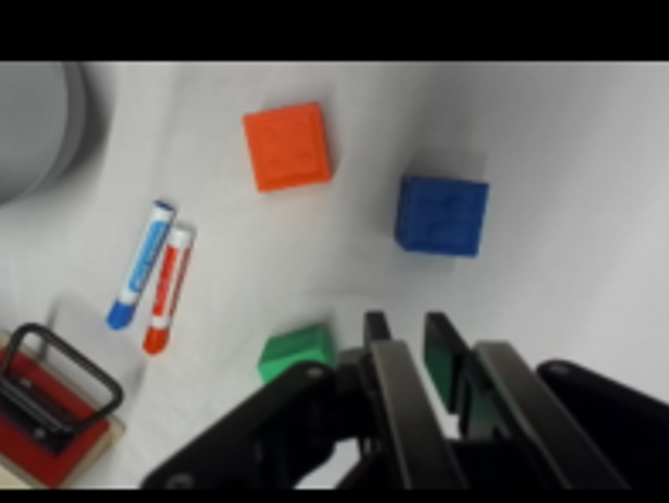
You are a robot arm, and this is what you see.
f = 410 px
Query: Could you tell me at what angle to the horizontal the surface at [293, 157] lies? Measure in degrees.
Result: approx. 1 degree
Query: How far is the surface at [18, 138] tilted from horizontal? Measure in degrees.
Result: approx. 2 degrees
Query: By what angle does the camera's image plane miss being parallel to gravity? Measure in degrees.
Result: approx. 80 degrees
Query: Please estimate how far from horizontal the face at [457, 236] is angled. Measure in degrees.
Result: approx. 2 degrees
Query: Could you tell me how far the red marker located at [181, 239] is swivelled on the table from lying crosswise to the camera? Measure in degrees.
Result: approx. 73 degrees
